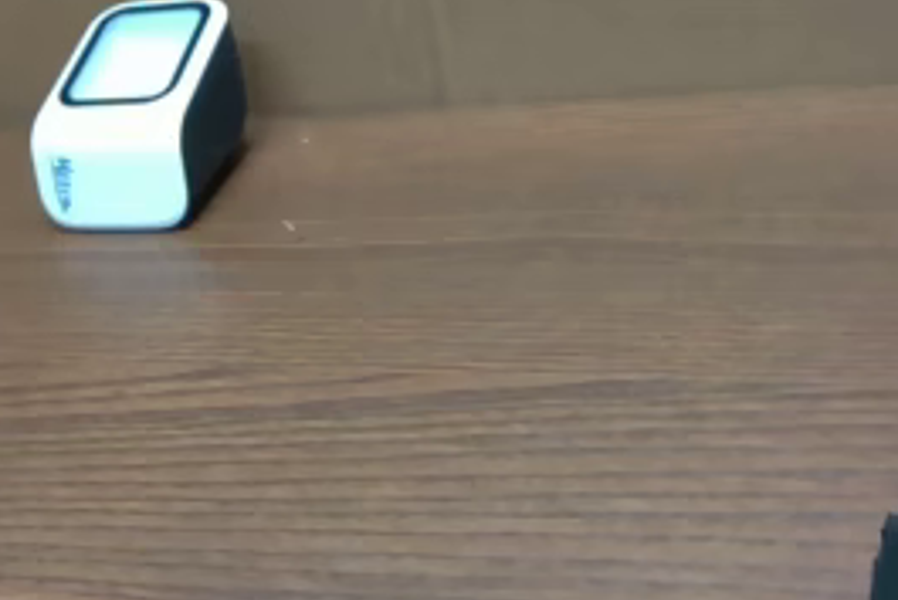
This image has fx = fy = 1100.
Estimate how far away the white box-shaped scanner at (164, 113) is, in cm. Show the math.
True size ≈ 11.4 cm
Opposite edges: (38, 113), (245, 113)
Size in pixels = 245 - 38 = 207 px
Depth = focal length × true size / size in pixels = 1100 × 11.4 / 207 = 60.6 cm
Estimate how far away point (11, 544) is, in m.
0.378
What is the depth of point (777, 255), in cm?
45.0
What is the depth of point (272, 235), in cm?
54.6
